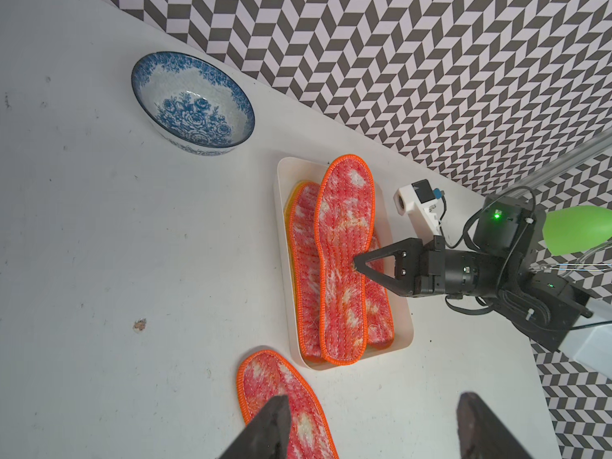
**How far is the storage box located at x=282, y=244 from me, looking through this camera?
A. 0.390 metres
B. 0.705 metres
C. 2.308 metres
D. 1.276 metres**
A. 0.390 metres

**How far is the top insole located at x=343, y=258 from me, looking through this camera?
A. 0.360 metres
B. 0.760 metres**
A. 0.360 metres

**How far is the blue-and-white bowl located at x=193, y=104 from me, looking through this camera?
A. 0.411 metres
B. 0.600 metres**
A. 0.411 metres

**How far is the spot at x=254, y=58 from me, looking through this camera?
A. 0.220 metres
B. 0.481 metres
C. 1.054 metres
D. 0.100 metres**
B. 0.481 metres

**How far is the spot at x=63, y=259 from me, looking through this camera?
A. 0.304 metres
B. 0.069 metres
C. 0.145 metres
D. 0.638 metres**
A. 0.304 metres

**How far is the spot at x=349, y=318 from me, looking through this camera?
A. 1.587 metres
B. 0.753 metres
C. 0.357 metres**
C. 0.357 metres

